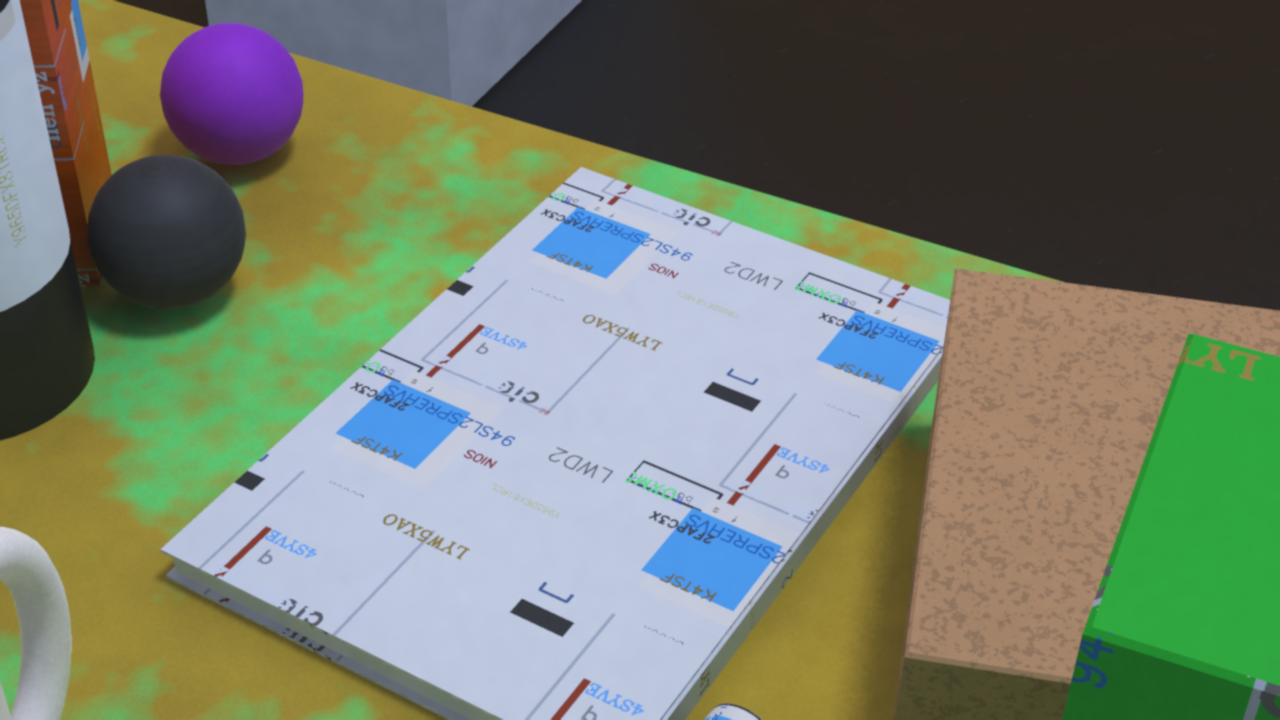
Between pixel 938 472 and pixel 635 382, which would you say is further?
pixel 635 382

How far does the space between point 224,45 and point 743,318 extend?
0.580ft

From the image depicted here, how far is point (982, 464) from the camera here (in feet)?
1.427

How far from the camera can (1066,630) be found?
1.306 ft

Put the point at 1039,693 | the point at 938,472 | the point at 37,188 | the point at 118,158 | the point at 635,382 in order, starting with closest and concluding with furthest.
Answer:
the point at 1039,693 < the point at 938,472 < the point at 37,188 < the point at 635,382 < the point at 118,158

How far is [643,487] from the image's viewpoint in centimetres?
49.0

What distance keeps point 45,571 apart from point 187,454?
0.121m

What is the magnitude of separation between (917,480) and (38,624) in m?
0.222

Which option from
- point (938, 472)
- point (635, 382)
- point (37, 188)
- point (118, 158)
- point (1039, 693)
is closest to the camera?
point (1039, 693)

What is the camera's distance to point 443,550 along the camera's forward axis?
473mm

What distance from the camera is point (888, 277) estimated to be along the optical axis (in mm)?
572

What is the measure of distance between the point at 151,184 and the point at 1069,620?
272mm

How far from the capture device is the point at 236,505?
0.483 m

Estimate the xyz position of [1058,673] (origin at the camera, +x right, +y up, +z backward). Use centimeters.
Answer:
(8.2, -6.2, -38.9)

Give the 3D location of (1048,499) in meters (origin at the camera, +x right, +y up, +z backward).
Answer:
(0.088, -0.030, -0.427)

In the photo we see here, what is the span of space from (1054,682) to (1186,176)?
1437mm

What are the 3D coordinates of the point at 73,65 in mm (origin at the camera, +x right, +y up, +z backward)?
(-154, 80, -538)

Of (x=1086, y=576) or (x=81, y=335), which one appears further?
(x=81, y=335)

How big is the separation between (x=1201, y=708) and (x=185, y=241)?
36.1 centimetres

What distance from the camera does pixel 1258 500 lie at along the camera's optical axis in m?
0.245

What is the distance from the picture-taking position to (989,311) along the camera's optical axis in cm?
47.6

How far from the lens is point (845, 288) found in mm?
552

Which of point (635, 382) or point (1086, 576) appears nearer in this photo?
point (1086, 576)
